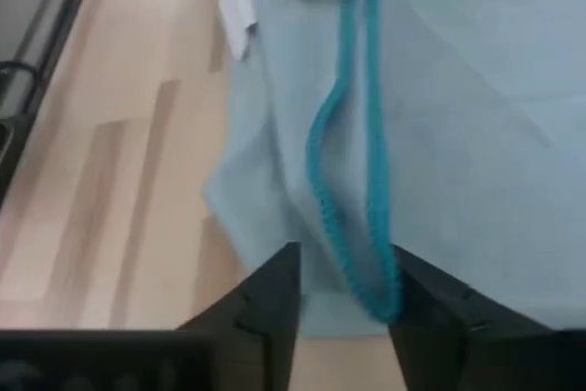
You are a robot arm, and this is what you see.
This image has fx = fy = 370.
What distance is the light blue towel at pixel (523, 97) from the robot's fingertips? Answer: It's 131 mm.
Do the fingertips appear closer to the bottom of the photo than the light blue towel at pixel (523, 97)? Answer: Yes.
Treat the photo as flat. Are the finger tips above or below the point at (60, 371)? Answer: The finger tips appear above the point at (60, 371) in the photo.
